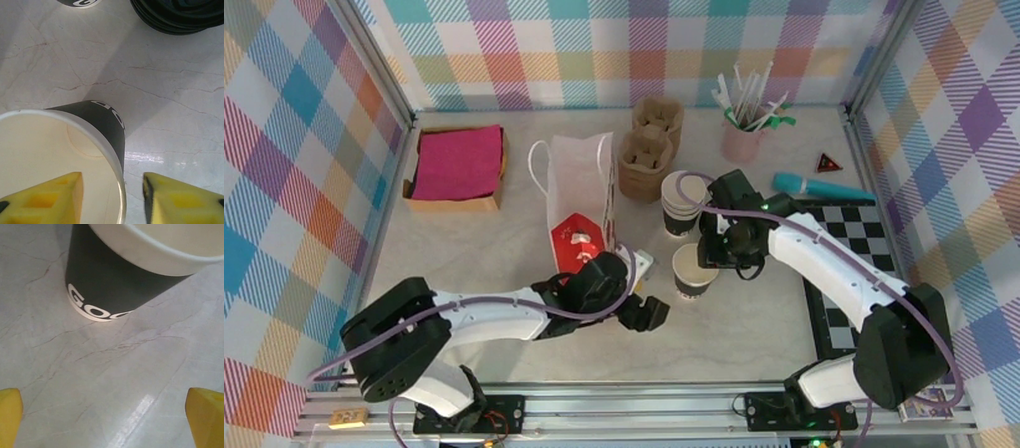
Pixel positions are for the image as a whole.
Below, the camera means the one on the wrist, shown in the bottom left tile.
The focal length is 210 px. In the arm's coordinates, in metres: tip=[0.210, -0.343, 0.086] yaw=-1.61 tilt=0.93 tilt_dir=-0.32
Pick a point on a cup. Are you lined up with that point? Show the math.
Cup: pixel (147, 251)
Going straight down, the gripper lands at: (71, 405)
Error right in the image ≈ 0.003 m
Error up in the image ≈ 0.051 m
Image right, in the arm's axes = (cos(yaw), sin(yaw)) = (cos(-1.61), sin(-1.61)) = (-0.039, -0.999)
Image up, in the arm's axes = (-sin(yaw), cos(yaw)) = (0.999, -0.039)
Move = error right · image right + error up · image up = 0.003 · (-0.039, -0.999) + 0.051 · (0.999, -0.039) = (0.051, -0.005) m
Goal = tip + move = (0.210, -0.343) + (0.051, -0.005) = (0.261, -0.348) m
Length of the move = √(0.051² + (-0.005)²) = 0.051 m
Lined up (within 0.02 m)? 0.051 ≥ 0.02, so no
